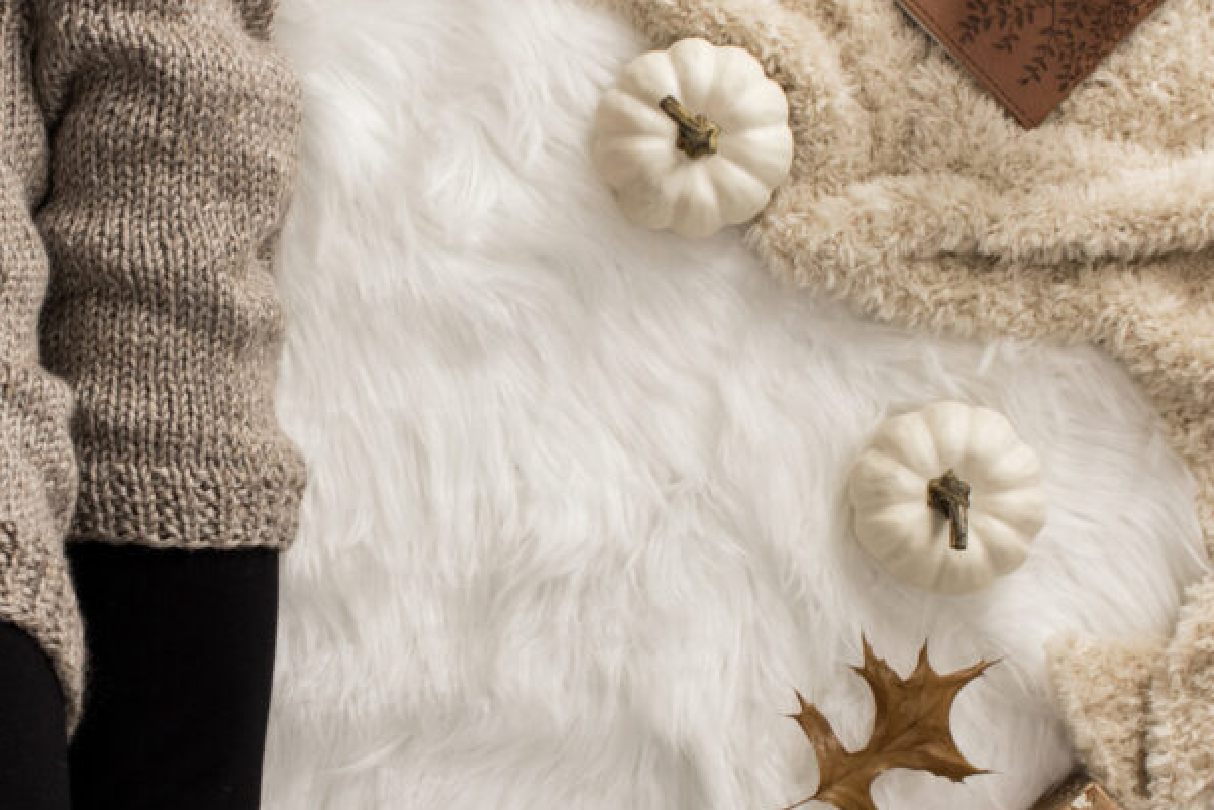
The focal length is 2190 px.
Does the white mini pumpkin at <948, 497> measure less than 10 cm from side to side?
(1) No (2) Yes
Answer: (2) Yes
